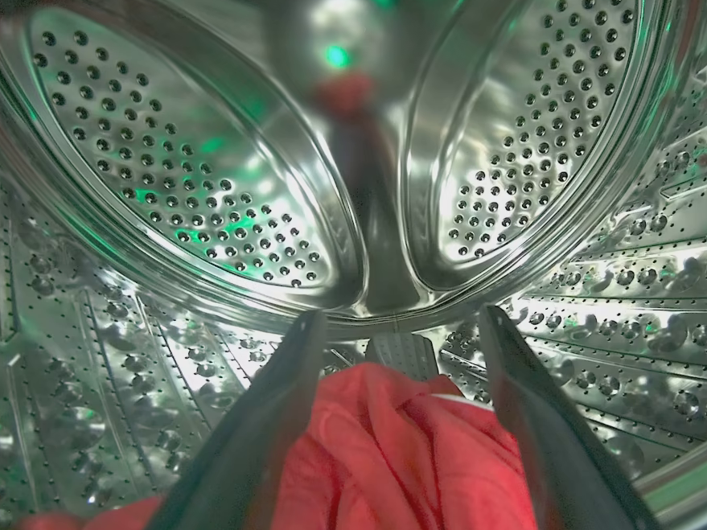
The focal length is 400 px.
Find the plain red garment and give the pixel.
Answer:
(398,459)

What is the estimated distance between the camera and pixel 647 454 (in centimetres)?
20.1

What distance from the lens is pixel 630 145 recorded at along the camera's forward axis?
29.4 cm

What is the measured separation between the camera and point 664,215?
0.265m

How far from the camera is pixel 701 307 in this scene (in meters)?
0.220

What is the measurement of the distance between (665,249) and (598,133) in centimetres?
11.4

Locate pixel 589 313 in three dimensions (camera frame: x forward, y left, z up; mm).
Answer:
(293, -187, -39)

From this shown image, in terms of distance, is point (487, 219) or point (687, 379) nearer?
point (687, 379)

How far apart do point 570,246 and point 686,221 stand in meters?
0.100

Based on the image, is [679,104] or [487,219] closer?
[679,104]

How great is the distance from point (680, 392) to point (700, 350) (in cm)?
3.0

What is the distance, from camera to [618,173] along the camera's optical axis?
0.305m

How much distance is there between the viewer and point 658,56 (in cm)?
26.0

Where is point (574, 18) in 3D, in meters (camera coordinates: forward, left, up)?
(0.260, -0.162, 0.183)

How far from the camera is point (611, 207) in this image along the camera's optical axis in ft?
1.021

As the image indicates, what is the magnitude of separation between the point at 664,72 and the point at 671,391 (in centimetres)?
23.6

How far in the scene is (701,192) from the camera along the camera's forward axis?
239 millimetres
